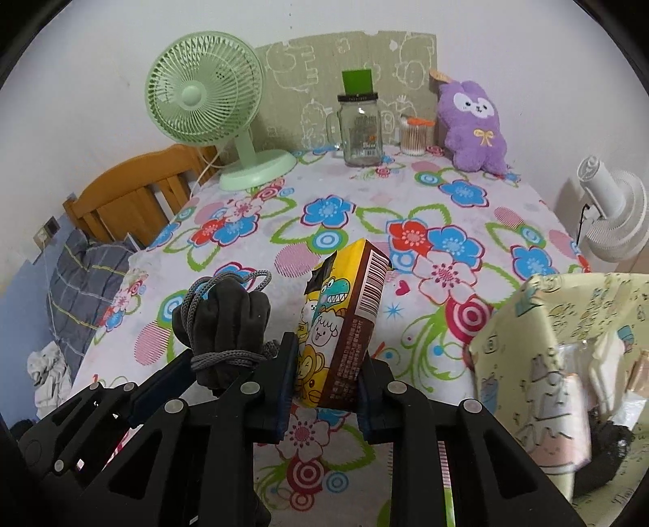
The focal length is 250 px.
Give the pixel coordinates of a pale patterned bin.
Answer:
(539,365)

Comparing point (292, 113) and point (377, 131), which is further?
point (292, 113)

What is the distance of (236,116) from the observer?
0.32m

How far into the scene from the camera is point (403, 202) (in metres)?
0.33

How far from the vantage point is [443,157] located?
1.422 ft

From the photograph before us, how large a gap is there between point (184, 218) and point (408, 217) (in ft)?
1.29

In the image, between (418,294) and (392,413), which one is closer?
(392,413)

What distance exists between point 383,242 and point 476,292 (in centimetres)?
11.9

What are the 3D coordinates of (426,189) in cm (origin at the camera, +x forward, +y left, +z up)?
(35.1, -16.2, 14.0)

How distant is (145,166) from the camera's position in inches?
22.15

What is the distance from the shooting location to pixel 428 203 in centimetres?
32.3

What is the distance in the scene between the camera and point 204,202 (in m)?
0.44

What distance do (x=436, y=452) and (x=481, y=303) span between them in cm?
19.7

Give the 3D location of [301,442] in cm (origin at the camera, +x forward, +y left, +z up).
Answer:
(15.2, 1.5, -11.9)

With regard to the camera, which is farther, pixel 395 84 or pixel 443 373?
pixel 395 84

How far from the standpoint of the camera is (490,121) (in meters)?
0.33

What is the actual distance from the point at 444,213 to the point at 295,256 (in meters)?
0.21

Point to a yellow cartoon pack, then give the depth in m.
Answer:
(338,324), 0.093 m

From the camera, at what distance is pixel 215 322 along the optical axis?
118 millimetres
